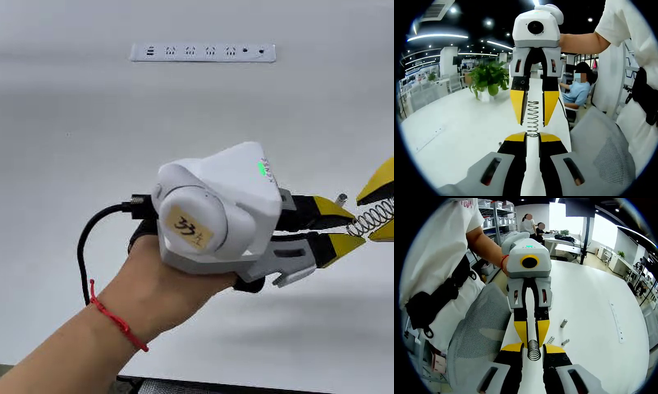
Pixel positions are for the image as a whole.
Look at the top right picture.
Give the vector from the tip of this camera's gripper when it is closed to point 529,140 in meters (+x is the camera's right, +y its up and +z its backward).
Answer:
(-0.009, -0.118, -0.193)

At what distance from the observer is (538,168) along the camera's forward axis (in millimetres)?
191

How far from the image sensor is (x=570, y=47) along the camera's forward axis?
21.4cm

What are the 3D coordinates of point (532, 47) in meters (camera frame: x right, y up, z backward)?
(0.003, 0.085, -0.137)

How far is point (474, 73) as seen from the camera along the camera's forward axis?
1.843 ft

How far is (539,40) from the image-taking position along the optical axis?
0.117m

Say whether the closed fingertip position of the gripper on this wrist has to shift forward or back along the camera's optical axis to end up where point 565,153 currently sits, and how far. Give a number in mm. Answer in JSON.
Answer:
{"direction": "back", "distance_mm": 56}

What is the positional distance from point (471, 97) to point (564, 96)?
1.095 m

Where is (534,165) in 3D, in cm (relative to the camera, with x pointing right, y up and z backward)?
(1.1, -21.6, -20.3)

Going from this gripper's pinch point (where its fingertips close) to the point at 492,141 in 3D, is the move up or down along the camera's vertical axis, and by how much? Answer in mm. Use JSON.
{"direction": "down", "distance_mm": 120}

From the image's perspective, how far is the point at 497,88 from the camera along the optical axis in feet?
1.856

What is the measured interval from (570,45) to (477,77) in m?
0.581

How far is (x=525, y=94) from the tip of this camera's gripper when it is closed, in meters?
0.061

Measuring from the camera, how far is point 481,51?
496.6 centimetres

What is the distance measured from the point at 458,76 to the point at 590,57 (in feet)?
19.750

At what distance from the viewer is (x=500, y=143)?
21.8 centimetres

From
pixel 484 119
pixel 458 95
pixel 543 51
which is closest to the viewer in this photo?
pixel 543 51

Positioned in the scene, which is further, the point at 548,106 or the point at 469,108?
the point at 469,108

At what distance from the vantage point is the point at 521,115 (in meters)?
0.117

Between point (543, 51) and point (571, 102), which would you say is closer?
point (543, 51)

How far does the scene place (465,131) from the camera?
0.294m

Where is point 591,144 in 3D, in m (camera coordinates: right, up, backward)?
(0.205, -0.163, -0.202)

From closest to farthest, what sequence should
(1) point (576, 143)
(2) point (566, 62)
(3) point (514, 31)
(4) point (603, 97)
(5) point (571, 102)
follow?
(3) point (514, 31)
(1) point (576, 143)
(5) point (571, 102)
(4) point (603, 97)
(2) point (566, 62)

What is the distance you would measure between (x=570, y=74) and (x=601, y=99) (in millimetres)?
1524

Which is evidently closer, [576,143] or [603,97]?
[576,143]

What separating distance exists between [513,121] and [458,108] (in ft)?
1.423

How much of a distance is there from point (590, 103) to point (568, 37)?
3.350m
